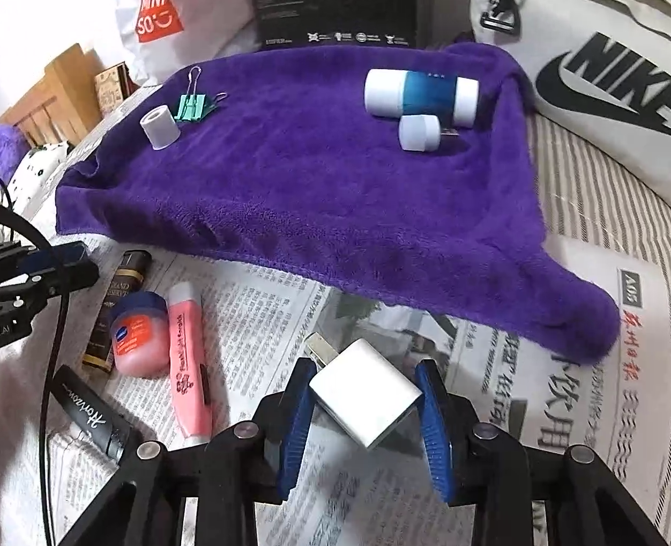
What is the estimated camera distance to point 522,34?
0.171 m

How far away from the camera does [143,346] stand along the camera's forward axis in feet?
0.421

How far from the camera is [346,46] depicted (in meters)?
0.240

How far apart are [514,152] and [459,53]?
0.142 meters

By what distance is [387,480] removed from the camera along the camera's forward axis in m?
0.102

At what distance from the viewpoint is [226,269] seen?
0.551ft

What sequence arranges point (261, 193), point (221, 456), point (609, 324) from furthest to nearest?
point (261, 193) > point (609, 324) > point (221, 456)

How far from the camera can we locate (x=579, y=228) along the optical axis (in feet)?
0.489

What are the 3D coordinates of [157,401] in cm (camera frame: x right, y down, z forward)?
(-8.6, 5.9, 13.1)

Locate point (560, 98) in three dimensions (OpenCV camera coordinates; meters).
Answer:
(0.164, -0.134, 0.180)

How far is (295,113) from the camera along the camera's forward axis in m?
0.239

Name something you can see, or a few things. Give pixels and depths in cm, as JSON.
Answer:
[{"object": "white charger plug", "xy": [368, 394], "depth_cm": 10.2}]

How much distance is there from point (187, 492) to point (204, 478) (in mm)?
14

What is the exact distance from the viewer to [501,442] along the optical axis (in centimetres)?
6.7

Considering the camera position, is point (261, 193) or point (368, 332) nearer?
point (368, 332)

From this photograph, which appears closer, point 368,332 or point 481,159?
point 368,332

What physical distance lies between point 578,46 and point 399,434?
26.4 centimetres

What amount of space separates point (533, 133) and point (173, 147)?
0.293m
